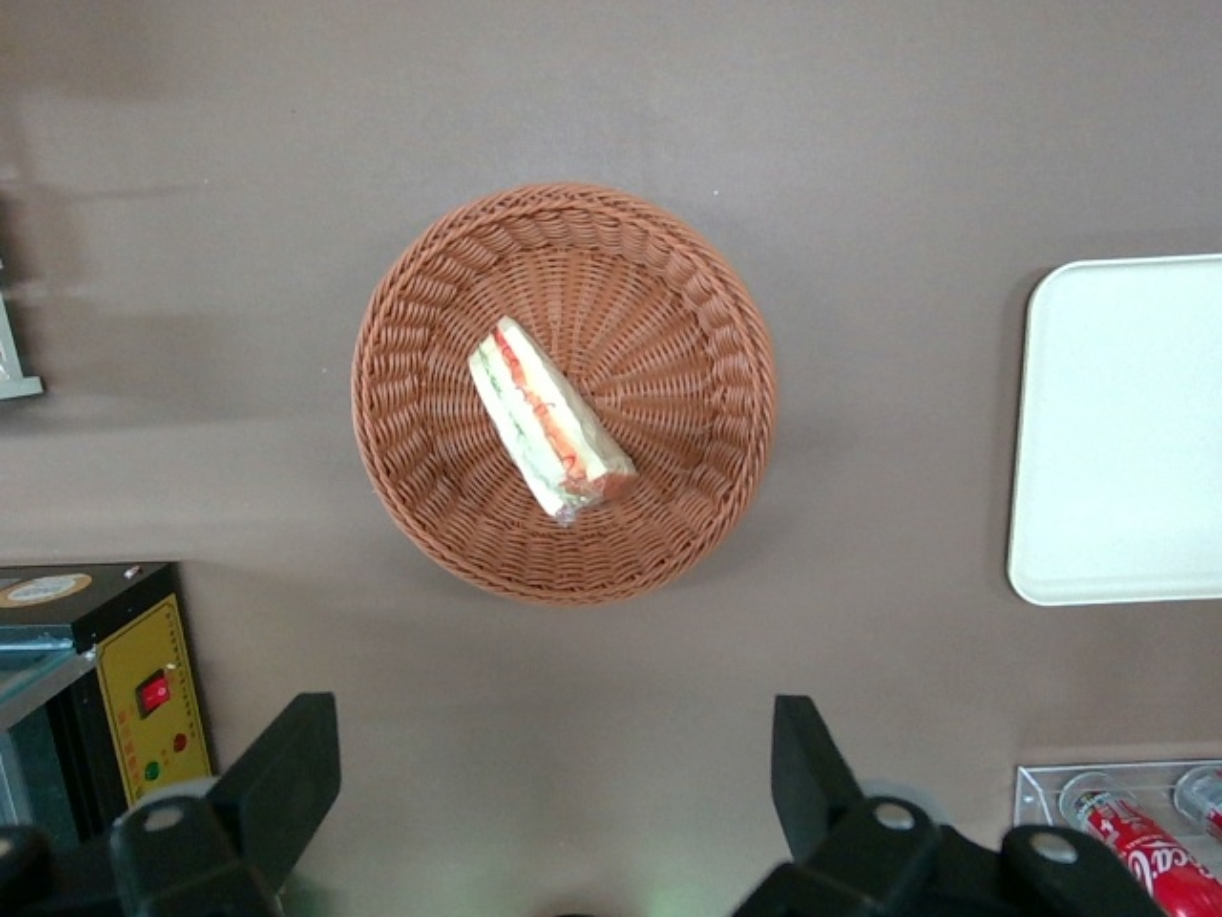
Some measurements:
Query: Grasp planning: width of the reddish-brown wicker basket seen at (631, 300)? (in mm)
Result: 288 mm
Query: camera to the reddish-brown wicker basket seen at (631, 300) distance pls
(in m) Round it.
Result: 0.53 m
